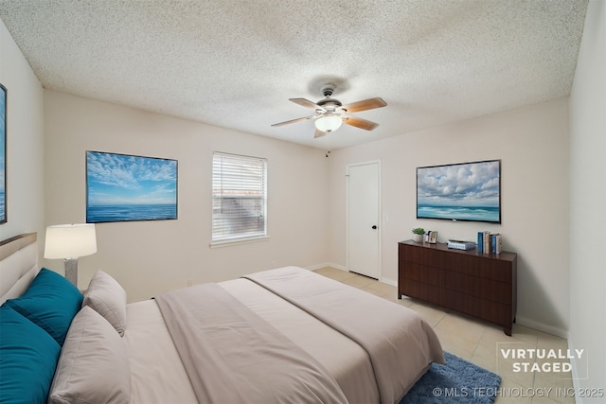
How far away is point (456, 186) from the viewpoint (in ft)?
10.7

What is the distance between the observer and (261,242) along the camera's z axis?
4.07 m

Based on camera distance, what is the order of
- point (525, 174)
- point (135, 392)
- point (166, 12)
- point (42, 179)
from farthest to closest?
point (525, 174), point (42, 179), point (166, 12), point (135, 392)

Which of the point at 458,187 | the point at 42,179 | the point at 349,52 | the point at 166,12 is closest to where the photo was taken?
the point at 166,12

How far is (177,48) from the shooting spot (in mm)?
1763

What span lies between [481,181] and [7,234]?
441 cm

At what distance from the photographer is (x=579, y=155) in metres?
1.86

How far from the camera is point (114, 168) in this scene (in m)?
2.75

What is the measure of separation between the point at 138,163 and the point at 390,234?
3.73m

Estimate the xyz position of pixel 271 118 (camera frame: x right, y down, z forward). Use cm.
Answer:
(-41, -109, 318)

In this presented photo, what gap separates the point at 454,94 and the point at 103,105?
12.2 ft

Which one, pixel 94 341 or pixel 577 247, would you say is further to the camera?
pixel 577 247

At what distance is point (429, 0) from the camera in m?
1.33

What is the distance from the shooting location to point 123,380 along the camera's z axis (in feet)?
3.34

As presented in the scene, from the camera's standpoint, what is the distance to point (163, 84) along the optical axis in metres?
2.29

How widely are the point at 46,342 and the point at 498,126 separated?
4.22 meters

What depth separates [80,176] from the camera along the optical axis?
2.57 metres

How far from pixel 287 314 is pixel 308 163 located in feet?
11.0

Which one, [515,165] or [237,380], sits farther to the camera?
[515,165]

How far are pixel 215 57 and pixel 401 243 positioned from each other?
10.2 ft

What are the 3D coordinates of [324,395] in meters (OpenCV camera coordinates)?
(0.10, 0.88, 1.11)

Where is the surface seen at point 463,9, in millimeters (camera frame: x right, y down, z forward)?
(913, -1093, 1390)
